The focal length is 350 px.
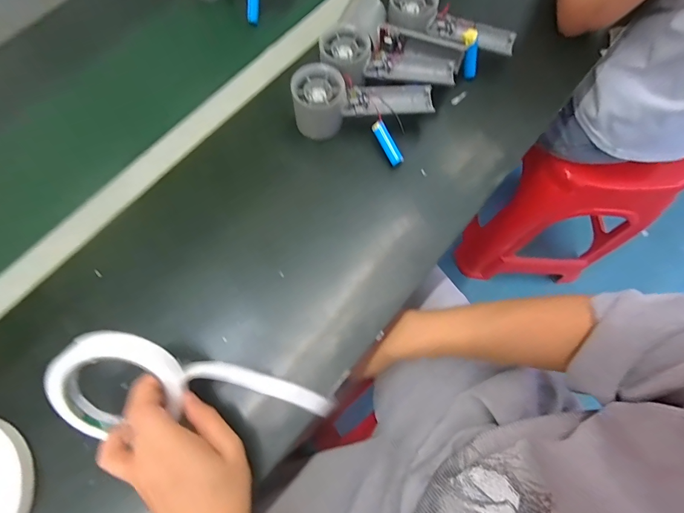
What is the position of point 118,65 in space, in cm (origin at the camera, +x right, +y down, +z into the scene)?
(-32.4, -27.5, 50.0)

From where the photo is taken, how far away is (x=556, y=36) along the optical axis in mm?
469

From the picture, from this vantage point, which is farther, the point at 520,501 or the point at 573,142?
the point at 573,142

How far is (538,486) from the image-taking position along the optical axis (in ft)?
0.969

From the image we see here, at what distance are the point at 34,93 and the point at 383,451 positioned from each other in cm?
66.0

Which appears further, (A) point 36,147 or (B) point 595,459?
(A) point 36,147

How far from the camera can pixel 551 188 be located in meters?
0.774

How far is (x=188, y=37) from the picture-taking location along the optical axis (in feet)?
1.695

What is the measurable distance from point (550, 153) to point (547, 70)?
0.306 metres

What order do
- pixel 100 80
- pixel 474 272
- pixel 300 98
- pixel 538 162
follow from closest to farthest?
pixel 300 98 < pixel 100 80 < pixel 538 162 < pixel 474 272

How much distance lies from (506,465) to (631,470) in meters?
0.104

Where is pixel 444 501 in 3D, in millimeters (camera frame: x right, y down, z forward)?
(93, 225, 314)

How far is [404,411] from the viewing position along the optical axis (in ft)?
1.594

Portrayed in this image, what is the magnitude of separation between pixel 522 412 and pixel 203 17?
67.7 centimetres

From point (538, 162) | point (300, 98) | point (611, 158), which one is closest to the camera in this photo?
point (300, 98)

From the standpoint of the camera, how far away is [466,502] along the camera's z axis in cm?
30.8

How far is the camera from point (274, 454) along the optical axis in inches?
13.05

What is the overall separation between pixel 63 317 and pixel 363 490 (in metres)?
0.389

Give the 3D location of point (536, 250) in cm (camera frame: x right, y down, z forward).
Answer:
(66.4, -1.8, 122.3)

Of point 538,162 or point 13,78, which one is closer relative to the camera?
point 13,78

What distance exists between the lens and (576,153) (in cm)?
68.8

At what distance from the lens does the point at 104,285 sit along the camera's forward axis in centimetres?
35.5

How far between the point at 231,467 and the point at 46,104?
0.522 meters
